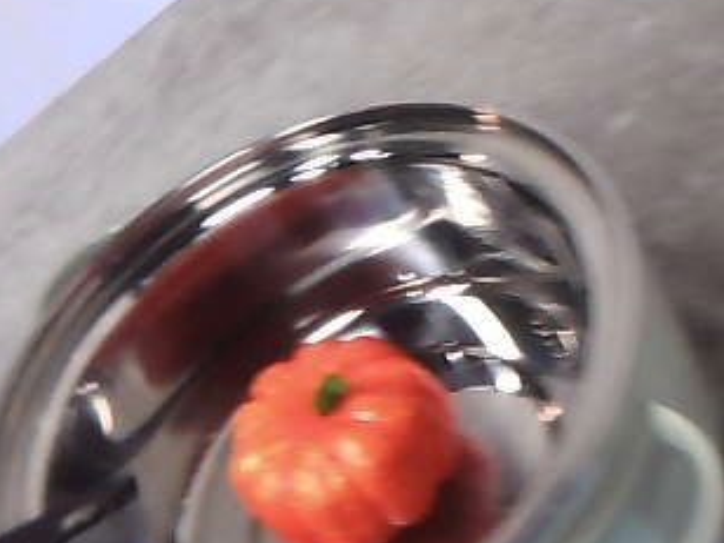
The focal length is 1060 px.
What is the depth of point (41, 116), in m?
0.812
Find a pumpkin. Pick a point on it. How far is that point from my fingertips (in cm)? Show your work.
Where the fingertips would meet: pixel (518, 504), depth ≈ 13.4 cm
Pumpkin: pixel (346, 426), depth ≈ 36.6 cm
Ahead = object depth − fingertip depth = 36.6 − 13.4 = 23.2 cm
Right of the fingertips ≈ -6.0 cm
Down from the fingertips ≈ 1.8 cm
Straight-line distance = √(ahead² + right² + down²) = √(23.2² + (-6.0)² + 1.8²) = 24.0 cm
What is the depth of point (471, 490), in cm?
42.0
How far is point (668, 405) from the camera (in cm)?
31.1
